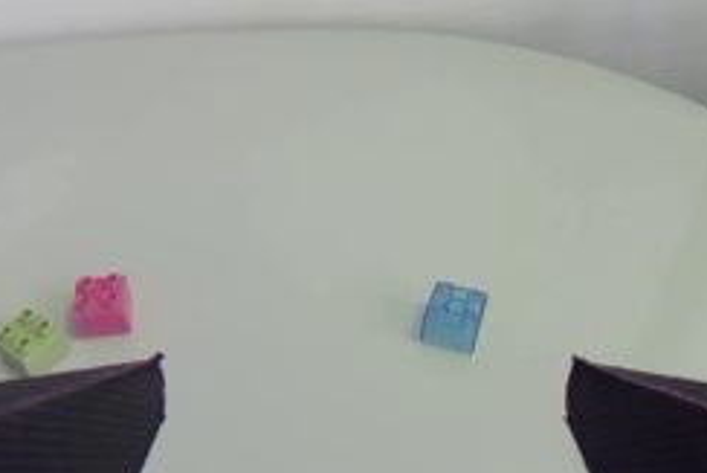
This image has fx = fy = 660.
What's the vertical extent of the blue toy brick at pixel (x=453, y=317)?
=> 20 millimetres.
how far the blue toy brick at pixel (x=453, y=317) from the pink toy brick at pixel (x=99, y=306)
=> 200 millimetres.
